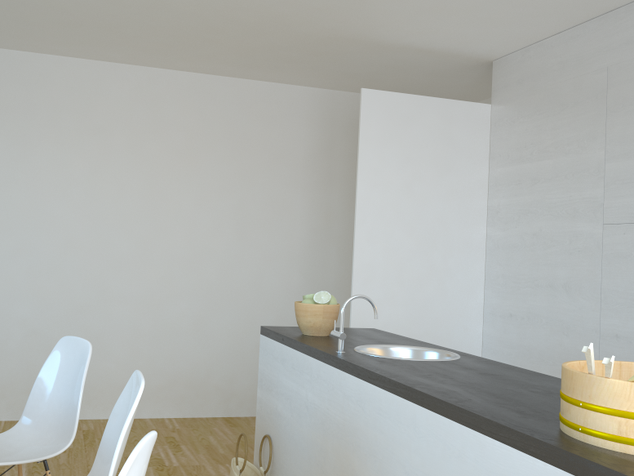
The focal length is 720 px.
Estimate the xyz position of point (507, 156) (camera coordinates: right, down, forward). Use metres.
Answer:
(1.25, -0.53, 4.77)

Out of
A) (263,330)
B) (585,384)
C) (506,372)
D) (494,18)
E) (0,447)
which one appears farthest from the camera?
(494,18)

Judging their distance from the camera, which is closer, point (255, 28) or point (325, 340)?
point (325, 340)

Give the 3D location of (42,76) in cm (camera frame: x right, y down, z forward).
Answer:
(-204, -120, 526)

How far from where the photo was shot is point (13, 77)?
519cm

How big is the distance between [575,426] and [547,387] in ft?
2.15

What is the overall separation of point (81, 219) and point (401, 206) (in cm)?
240

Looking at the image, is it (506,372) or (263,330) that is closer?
(506,372)

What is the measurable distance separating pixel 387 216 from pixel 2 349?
2928 millimetres

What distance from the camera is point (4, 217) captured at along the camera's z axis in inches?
203

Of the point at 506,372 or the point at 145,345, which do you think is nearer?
the point at 506,372

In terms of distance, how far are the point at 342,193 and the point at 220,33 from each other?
1.94 metres

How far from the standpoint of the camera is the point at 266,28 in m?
4.47

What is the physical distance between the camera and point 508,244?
471cm

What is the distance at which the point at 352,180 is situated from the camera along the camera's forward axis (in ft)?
20.0

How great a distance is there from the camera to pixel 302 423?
9.39 feet

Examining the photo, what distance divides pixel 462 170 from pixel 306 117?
160 cm

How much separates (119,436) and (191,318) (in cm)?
333

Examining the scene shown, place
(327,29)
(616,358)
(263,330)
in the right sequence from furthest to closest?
1. (327,29)
2. (616,358)
3. (263,330)

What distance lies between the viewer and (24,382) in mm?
5207

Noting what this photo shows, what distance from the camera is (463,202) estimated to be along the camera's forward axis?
4900mm

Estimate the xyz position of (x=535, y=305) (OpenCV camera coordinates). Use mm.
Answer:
(1314, 406, 4424)

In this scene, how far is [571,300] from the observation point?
4.13 meters
